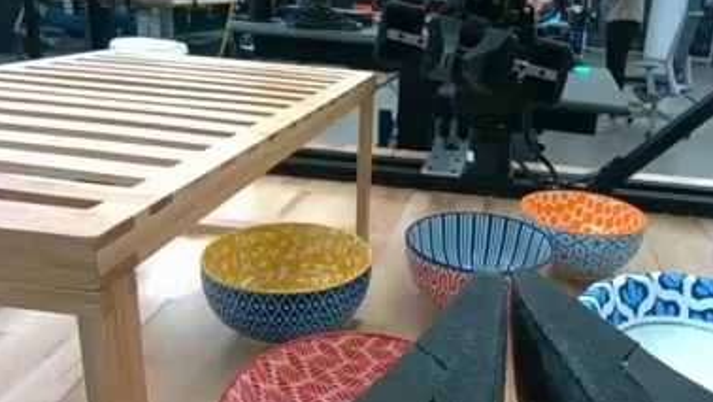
> Guess how far point (298,357) is from the lens. (Unit: inches)
13.0 inches
> Guess how far point (451,168) is from the lens. (Unit: inches)
30.0 inches
> Guess how far point (613,251) is from the lens. (Unit: inches)
19.5 inches
> Guess how far point (176,255) is from the lens. (Unit: inches)
22.4 inches
